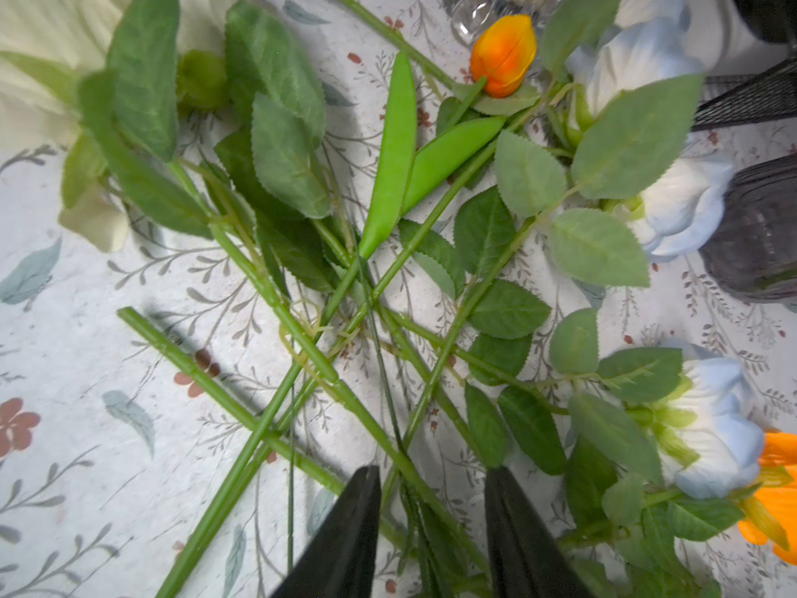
Along where the gripper points, the separation between its tips and the orange bloom at (506,48) is 16.4 centimeters.
Counting only the direction the gripper points, the big leaf at (529,420) is ahead of the jaw tips by 7.5 centimeters.
The straight-line distance between the gripper tips and the stem at (433,69) is 21.1 centimeters.
Relative to the end effector, the big leaf at (529,420) falls on the right.
Before approaching the orange bloom at (506,48), the arm must first move 3.7 centimeters right and 11.9 centimeters up.
